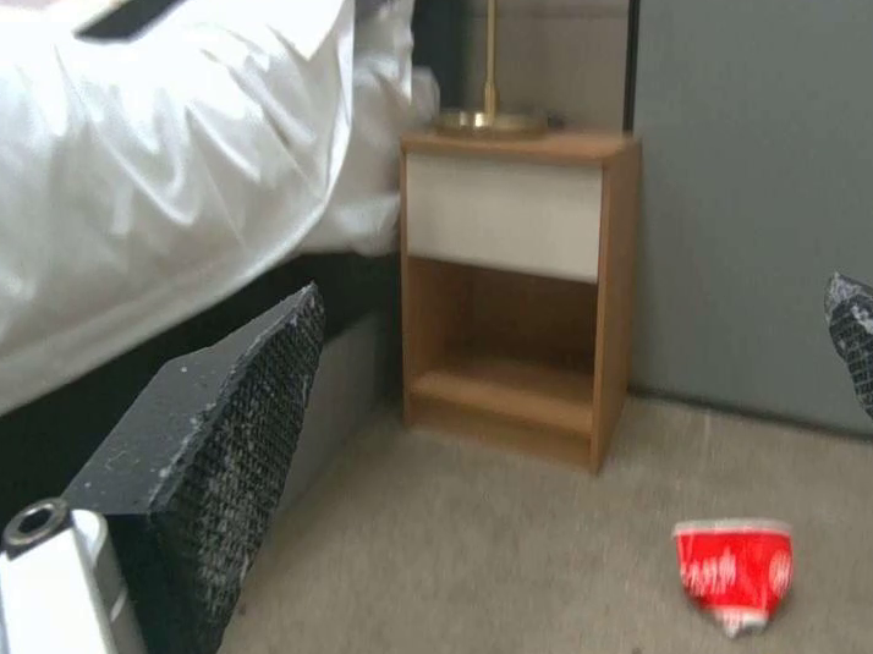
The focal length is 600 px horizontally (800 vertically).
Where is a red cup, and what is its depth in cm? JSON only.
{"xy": [735, 573], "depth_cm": 82.5}
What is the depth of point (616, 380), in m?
1.145
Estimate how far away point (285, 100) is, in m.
0.733
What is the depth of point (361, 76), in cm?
93.2
